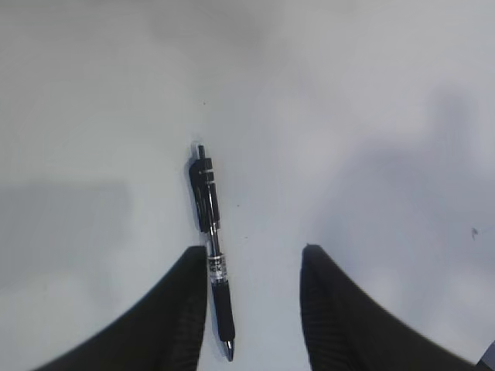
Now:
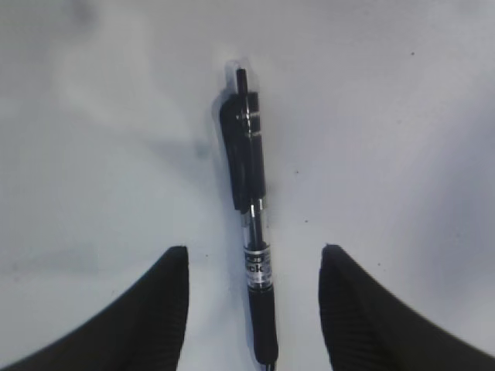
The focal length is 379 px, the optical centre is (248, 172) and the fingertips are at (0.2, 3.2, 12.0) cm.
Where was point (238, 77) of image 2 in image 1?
[199, 150]
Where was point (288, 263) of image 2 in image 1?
[237, 266]
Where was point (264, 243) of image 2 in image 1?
[220, 252]
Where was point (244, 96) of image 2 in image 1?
[203, 160]
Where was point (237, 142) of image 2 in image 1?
[200, 186]
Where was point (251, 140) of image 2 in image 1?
[209, 186]
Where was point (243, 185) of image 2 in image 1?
[205, 213]
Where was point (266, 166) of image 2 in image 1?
[218, 202]
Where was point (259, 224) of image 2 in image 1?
[216, 239]
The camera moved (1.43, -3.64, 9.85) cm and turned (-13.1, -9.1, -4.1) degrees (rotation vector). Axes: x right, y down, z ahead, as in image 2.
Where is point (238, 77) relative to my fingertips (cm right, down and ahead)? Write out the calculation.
Same point in image 1: (199, 150)
Lens distortion: small
Corrected for the turn = (199, 150) rotated by (13.1, 9.1, 4.1) degrees = (264, 59)
Shift in x = 264 - 238 = 26 px
Pixels from centre = 264 - 248 = 16 px
Depth = (focal length * move right - pixels from centre * move ahead) / shift = (379 * 1.43 - 16 * 9.85) / 26 = (541.97 - 157.6) / 26 = 384.37 / 26 = 14.8 cm
Right of the camera = (x - centre x) * depth / focal length = (238 - 248) * 14.8 / 379 = -0.4 cm
Down from the camera = (y - centre y) * depth / focal length = (77 - 172) * 14.8 / 379 = -3.7 cm
Offset = (right, down, depth) - fingertips = (-0.4, -3.7, 14.8) - (0.2, 3.2, 12.0) = (-0.6, -6.9, 2.8) cm
Between the fingers? no
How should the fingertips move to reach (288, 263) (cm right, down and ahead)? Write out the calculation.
Same point in image 1: (237, 266)
Lens distortion: small
Corrected for the turn = (237, 266) rotated by (13.1, 9.1, 4.1) degrees = (294, 179)
Shift in y = 179 - 263 = -84 px
Pixels from centre = 179 - 172 = 7 px
Depth = (focal length * move down - pixels from centre * move ahead) / shift = (379 * (-3.64) - 7 * 9.85) / (-84) = (-1379.56 - 68.95) / (-84) = -1448.51 / (-84) = 17.2 cm
Right of the camera = (x - centre x) * depth / focal length = (288 - 248) * 17.2 / 379 = 1.8 cm
Down from the camera = (y - centre y) * depth / focal length = (263 - 172) * 17.2 / 379 = 4.1 cm
Offset = (right, down, depth) - fingertips = (1.8, 4.1, 17.2) - (0.2, 3.2, 12.0) = (1.6, 0.9, 5.2) cm
Between the fingers? no
